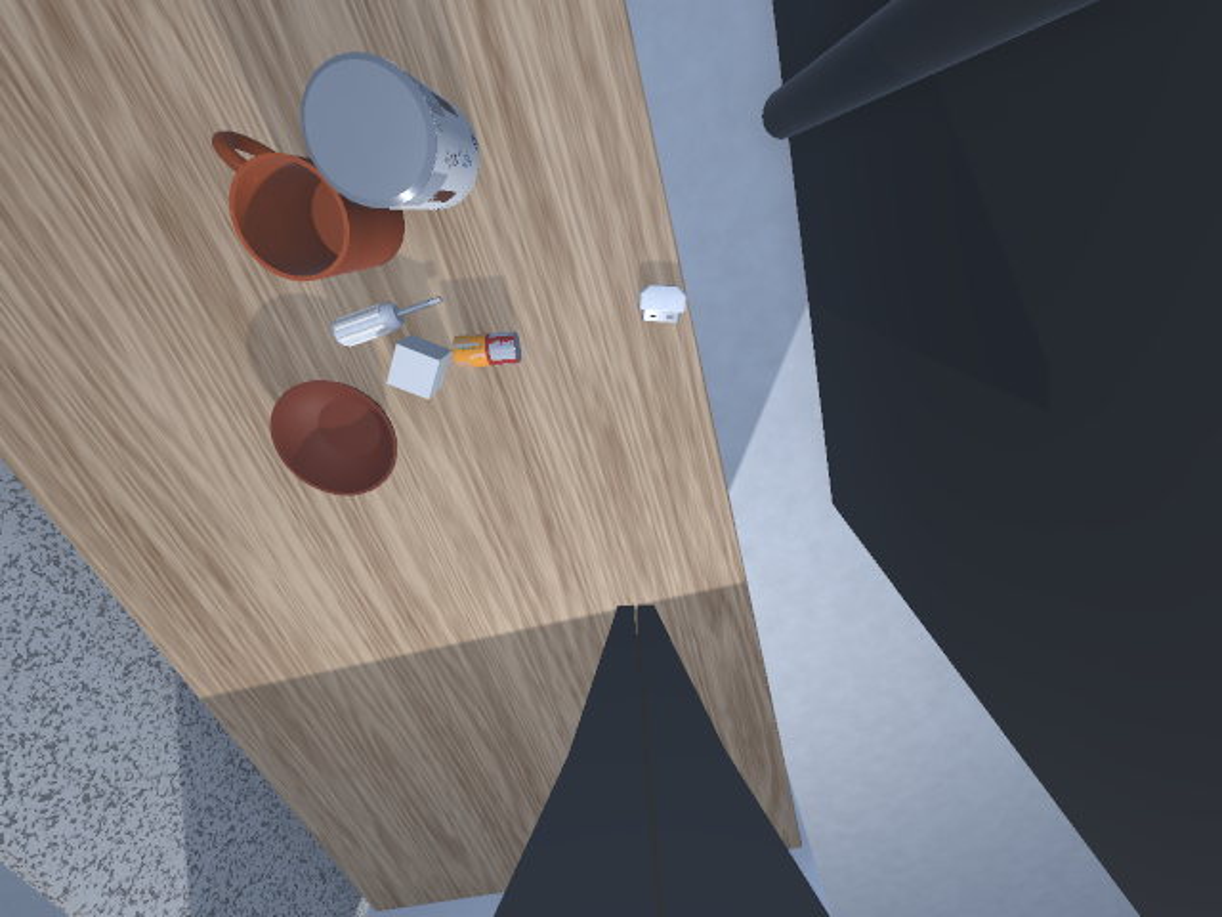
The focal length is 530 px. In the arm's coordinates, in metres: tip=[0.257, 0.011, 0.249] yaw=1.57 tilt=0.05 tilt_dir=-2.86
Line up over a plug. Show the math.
Plug: at (661, 302)
Spot straight below the gripper: (621, 330)
Gap right in the image ≈ 0.032 m
Gap up in the image ≈ 0.024 m
Image right, in the arm's axes = (cos(yaw), sin(yaw)) = (cos(1.57), sin(1.57)) = (0.001, 1.000)
Image up, in the arm's axes = (-sin(yaw), cos(yaw)) = (-1.000, 0.001)
Move = gap right · image right + gap up · image up = 0.032 · (0.001, 1.000) + 0.024 · (-1.000, 0.001) = (-0.024, 0.032) m
Goal = tip + move = (0.257, 0.011) + (-0.024, 0.032) = (0.233, 0.043) m
Length of the move = √((-0.024)² + 0.032²) = 0.040 m
Lined up already (within 0.02 m)? 0.040 ≥ 0.02, so no
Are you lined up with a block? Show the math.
Block: at (419, 365)
Spot straight below the gripper: (621, 330)
Gap right in the image ≈ -0.160 m
Gap up in the image ≈ -0.018 m
Image right, in the arm's axes = (cos(yaw), sin(yaw)) = (cos(1.57), sin(1.57)) = (0.001, 1.000)
Image up, in the arm's axes = (-sin(yaw), cos(yaw)) = (-1.000, 0.001)
Move = gap right · image right + gap up · image up = -0.160 · (0.001, 1.000) + (-0.018) · (-1.000, 0.001) = (0.018, -0.160) m
Goal = tip + move = (0.257, 0.011) + (0.018, -0.160) = (0.275, -0.149) m
Length of the move = √(0.018² + (-0.160)²) = 0.161 m
Lined up (within 0.02 m)? 0.161 ≥ 0.02, so no
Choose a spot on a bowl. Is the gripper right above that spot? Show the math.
Bowl: at (333, 438)
Spot straight below the gripper: (621, 330)
Gap right in the image ≈ -0.261 m
Gap up in the image ≈ -0.091 m
Image right, in the arm's axes = (cos(yaw), sin(yaw)) = (cos(1.57), sin(1.57)) = (0.001, 1.000)
Image up, in the arm's axes = (-sin(yaw), cos(yaw)) = (-1.000, 0.001)
Move = gap right · image right + gap up · image up = -0.261 · (0.001, 1.000) + (-0.091) · (-1.000, 0.001) = (0.091, -0.261) m
Goal = tip + move = (0.257, 0.011) + (0.091, -0.261) = (0.348, -0.250) m
Length of the move = √(0.091² + (-0.261)²) = 0.276 m
Lined up (within 0.02 m)? 0.276 ≥ 0.02, so no
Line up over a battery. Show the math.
Battery: at (487, 350)
Spot straight below the gripper: (621, 330)
Gap right in the image ≈ -0.107 m
Gap up in the image ≈ -0.009 m
Image right, in the arm's axes = (cos(yaw), sin(yaw)) = (cos(1.57), sin(1.57)) = (0.001, 1.000)
Image up, in the arm's axes = (-sin(yaw), cos(yaw)) = (-1.000, 0.001)
Move = gap right · image right + gap up · image up = -0.107 · (0.001, 1.000) + (-0.009) · (-1.000, 0.001) = (0.009, -0.107) m
Goal = tip + move = (0.257, 0.011) + (0.009, -0.107) = (0.266, -0.096) m
Length of the move = √(0.009² + (-0.107)²) = 0.107 m
Lined up already (within 0.02 m)? 0.107 ≥ 0.02, so no
